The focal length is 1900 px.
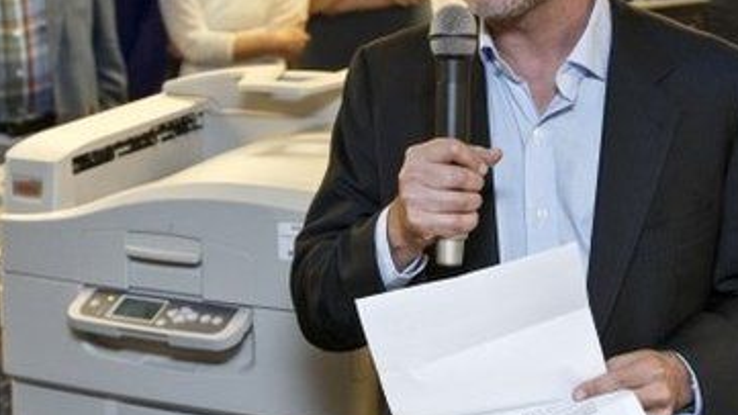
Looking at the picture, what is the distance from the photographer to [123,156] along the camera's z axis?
2.89 m

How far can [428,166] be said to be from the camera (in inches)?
66.6

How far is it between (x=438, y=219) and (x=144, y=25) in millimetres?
3005

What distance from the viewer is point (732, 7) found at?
439cm

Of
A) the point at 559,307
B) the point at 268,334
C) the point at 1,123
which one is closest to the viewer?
the point at 559,307

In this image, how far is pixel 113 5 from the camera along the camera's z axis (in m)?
4.24

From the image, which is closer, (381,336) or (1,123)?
(381,336)

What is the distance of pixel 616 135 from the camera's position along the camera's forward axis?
1.86m

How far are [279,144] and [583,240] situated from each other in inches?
43.7

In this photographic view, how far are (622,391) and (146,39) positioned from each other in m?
3.00

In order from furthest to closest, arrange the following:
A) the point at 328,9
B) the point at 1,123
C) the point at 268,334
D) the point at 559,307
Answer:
the point at 328,9 > the point at 1,123 > the point at 268,334 > the point at 559,307

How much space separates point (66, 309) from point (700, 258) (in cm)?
110

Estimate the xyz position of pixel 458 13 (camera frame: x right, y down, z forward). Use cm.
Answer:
(8, -18, 175)

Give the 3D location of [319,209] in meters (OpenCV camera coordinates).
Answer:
(-0.05, 0.00, 1.98)

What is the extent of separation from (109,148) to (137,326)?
39 centimetres

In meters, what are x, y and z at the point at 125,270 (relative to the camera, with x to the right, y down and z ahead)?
(-0.34, 0.09, 2.63)

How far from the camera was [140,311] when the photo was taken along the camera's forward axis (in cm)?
260

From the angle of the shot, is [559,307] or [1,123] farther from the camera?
[1,123]

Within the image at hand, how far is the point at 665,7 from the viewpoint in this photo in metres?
3.31

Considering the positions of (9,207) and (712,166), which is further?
(9,207)

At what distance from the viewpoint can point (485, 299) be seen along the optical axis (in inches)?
68.9

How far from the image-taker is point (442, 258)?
172cm

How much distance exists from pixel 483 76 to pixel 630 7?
0.19 m
